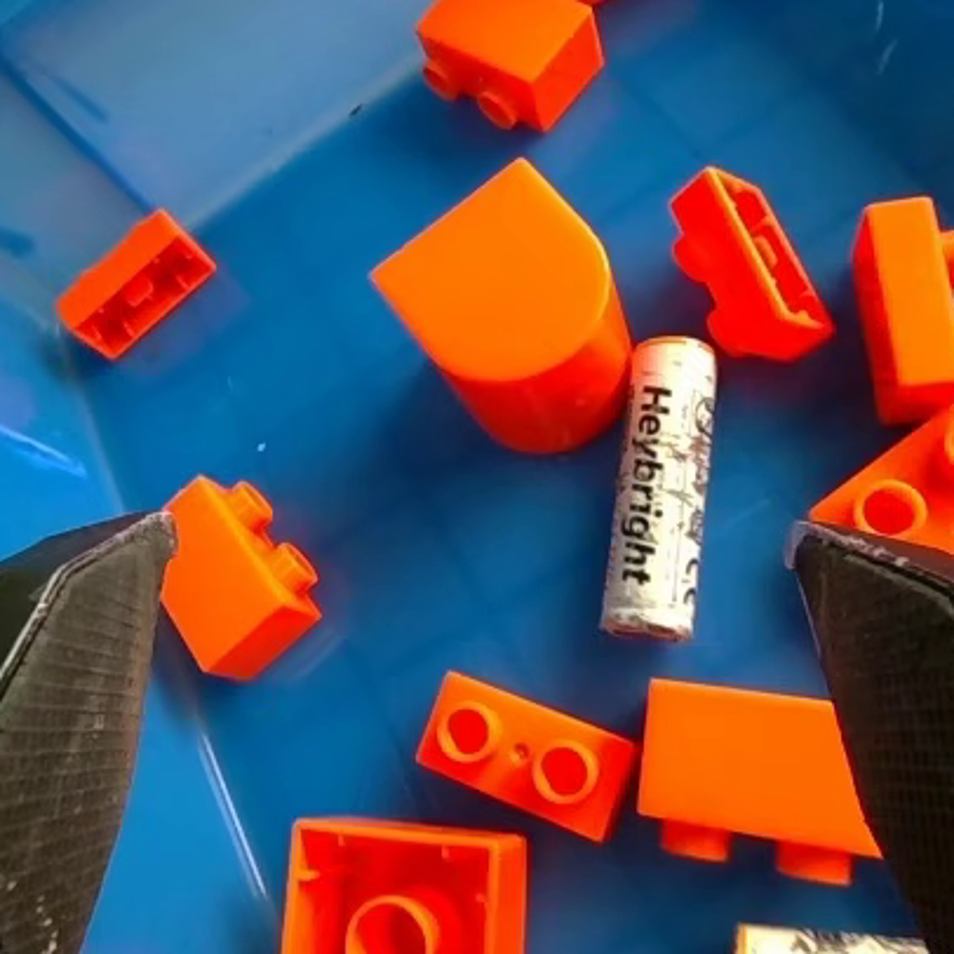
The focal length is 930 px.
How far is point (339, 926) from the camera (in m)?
0.132
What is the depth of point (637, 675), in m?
0.145
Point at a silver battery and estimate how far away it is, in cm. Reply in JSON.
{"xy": [670, 417], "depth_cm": 14.2}
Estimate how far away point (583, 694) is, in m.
0.147
